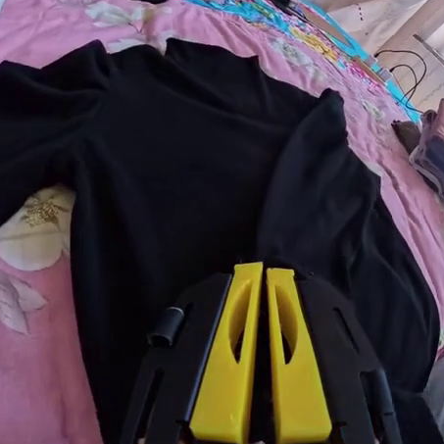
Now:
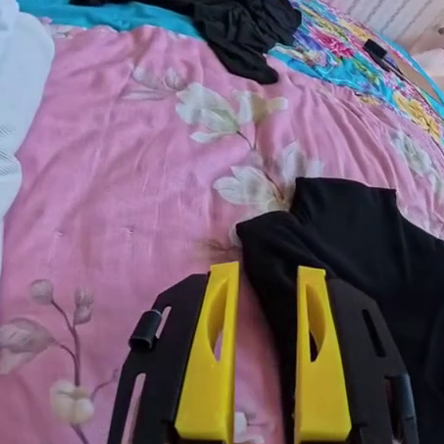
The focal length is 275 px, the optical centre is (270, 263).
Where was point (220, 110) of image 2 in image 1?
[117, 13]
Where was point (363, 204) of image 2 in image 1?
[224, 59]
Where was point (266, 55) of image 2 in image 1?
out of view
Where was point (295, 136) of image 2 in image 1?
[174, 27]
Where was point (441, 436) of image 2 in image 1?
[305, 199]
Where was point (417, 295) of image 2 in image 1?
[274, 113]
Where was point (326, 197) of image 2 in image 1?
[190, 51]
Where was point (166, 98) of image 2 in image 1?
[79, 7]
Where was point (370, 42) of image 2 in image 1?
out of view
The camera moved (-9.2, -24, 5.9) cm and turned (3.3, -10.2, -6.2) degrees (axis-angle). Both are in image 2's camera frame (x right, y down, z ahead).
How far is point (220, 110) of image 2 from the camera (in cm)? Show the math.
In image 1: (117, 13)
Lens distortion: too large to triangulate
Depth by eye ≈ 31.3 cm
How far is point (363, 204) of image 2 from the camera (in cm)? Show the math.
In image 1: (224, 59)
Lens distortion: too large to triangulate
Depth by eye ≈ 34.4 cm
